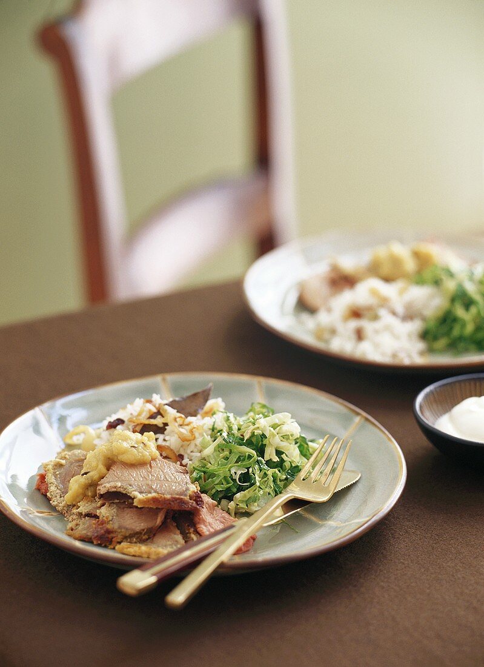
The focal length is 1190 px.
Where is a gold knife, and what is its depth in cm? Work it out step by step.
Pixel: (204, 546)
Endpoints: (120, 588), (360, 474)
Span in the image = √((360 - 120)² + (588 - 474)²) = 266 px
Physical span ≈ 14.7 cm
Depth = focal length · physical span / span in the image = 1190 · 14.7 / 266 = 65.8 cm
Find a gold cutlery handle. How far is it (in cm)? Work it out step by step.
Pixel: (222, 554)
Endpoints: (168, 606), (283, 493)
Span in the image = √((283 - 168)² + (606 - 493)²) = 161 px
Physical span ≈ 9.0 cm
Depth = focal length · physical span / span in the image = 1190 · 9.0 / 161 = 66.5 cm
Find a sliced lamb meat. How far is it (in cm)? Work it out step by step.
Pixel: (151, 486)
Endpoints: (101, 480), (198, 492)
Span in the image = √((198 - 101)² + (492 - 480)²) = 98 px
Physical span ≈ 6.0 cm
Depth = focal length · physical span / span in the image = 1190 · 6.0 / 98 = 72.9 cm
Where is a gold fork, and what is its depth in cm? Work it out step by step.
Pixel: (299, 489)
Endpoints: (166, 604), (350, 445)
Span in the image = √((350 - 166)² + (604 - 445)²) = 243 px
Physical span ≈ 14.9 cm
Depth = focal length · physical span / span in the image = 1190 · 14.9 / 243 = 73.0 cm
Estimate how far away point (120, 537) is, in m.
0.70
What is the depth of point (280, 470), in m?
0.78
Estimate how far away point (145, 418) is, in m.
0.81
